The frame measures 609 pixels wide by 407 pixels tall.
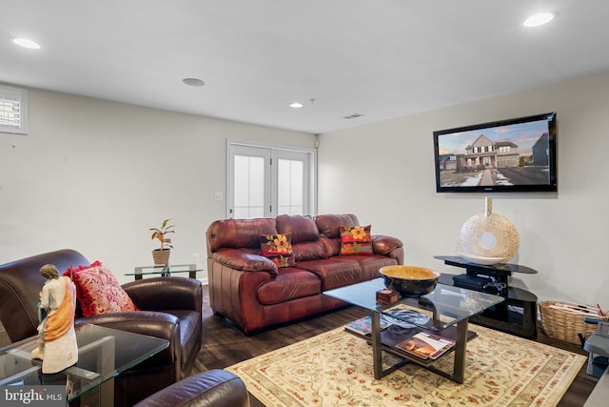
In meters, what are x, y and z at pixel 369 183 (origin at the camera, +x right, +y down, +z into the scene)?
(1.05, -0.32, 5.05)

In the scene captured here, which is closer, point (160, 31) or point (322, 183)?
point (160, 31)

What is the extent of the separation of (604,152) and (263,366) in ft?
11.6

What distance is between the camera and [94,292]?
1.75 metres

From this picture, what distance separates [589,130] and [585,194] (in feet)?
2.01

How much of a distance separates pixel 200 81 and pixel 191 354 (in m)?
2.51

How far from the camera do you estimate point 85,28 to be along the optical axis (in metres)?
2.16

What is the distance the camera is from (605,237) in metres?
2.90

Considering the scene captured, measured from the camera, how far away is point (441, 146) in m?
4.00

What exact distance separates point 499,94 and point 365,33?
2.23 m

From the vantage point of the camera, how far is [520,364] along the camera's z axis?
2.31 meters

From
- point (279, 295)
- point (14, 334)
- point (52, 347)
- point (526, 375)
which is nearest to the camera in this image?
point (52, 347)

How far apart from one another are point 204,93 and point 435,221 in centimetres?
330

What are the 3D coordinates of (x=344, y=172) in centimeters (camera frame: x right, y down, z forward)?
(70, -53, 549)

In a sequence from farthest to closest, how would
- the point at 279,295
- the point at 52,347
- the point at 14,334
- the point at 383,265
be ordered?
the point at 383,265
the point at 279,295
the point at 14,334
the point at 52,347

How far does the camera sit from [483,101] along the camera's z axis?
3.72m

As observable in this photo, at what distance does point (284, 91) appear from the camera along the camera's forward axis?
11.4 ft

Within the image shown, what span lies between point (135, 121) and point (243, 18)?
266 cm

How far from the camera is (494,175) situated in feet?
11.6

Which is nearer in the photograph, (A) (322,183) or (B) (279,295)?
(B) (279,295)

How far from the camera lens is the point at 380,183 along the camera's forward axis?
16.1 ft

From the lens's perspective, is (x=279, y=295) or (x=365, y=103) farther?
(x=365, y=103)

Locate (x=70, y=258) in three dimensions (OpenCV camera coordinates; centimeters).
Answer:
(-148, 35, 200)
